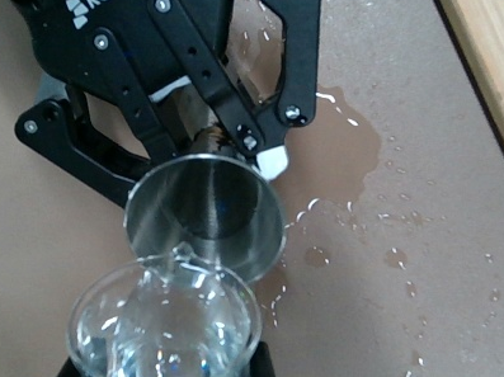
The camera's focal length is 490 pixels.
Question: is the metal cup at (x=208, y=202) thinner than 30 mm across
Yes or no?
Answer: No.

